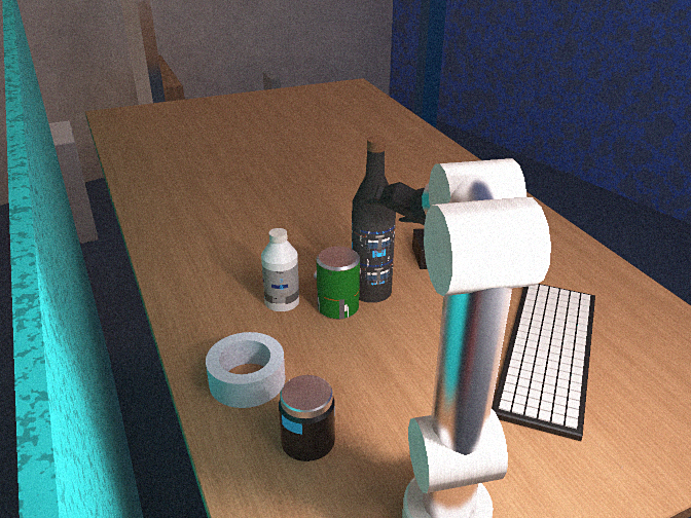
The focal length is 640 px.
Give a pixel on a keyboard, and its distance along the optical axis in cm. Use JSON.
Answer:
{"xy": [548, 362], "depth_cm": 101.1}

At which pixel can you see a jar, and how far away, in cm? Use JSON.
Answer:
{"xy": [306, 417], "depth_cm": 82.5}

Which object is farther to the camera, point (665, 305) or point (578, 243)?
point (578, 243)

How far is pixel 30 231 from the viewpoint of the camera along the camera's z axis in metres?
0.634

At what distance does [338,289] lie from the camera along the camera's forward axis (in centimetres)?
108.9

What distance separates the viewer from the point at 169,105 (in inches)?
79.10

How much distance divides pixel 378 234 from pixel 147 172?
0.773 metres

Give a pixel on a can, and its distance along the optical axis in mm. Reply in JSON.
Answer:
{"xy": [337, 282], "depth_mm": 1081}

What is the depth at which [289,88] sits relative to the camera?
2157mm

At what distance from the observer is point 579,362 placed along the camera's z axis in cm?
101.1

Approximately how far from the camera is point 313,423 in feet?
2.719

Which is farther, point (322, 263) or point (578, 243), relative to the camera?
point (578, 243)

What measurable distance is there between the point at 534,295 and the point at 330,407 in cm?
49.8

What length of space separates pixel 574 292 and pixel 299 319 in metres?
0.505

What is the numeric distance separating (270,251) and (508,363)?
0.432 m

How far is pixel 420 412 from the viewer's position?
37.23 inches

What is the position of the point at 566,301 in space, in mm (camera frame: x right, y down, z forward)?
(399, 77, 1148)

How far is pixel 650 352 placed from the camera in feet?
3.467

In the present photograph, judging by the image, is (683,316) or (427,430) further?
(683,316)

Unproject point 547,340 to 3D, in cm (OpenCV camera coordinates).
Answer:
(33.6, 13.6, 105.5)
